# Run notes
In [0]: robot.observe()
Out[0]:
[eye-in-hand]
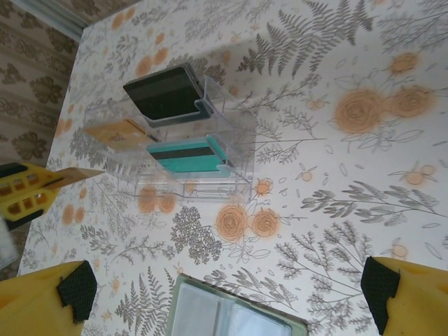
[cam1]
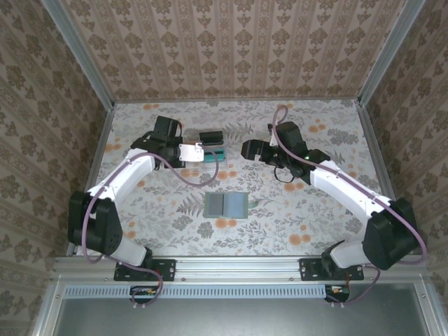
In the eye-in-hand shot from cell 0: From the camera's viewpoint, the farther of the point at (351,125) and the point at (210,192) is the point at (210,192).
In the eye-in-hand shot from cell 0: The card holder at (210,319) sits 29 centimetres from the camera.
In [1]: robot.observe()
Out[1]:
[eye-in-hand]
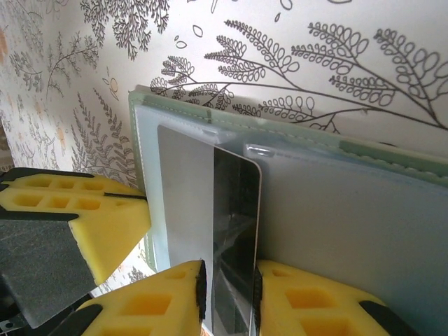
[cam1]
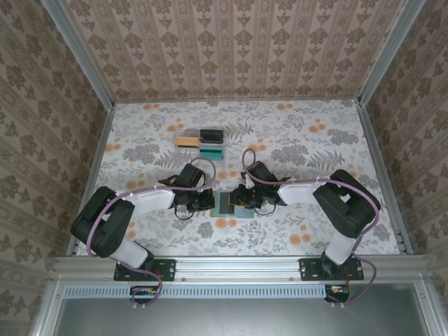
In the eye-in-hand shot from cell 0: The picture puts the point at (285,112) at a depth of 30 centimetres.
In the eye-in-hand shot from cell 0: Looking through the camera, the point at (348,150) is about 26 centimetres away.
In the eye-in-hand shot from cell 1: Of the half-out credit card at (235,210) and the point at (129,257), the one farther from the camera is the point at (129,257).
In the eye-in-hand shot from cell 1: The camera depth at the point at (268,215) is 8 centimetres.
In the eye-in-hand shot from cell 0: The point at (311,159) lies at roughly 27 centimetres from the camera.
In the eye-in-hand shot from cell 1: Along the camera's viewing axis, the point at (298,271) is 8 centimetres out.
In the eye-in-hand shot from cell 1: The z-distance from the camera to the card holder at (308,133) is 7 centimetres.
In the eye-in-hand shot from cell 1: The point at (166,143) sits 11 centimetres from the camera.
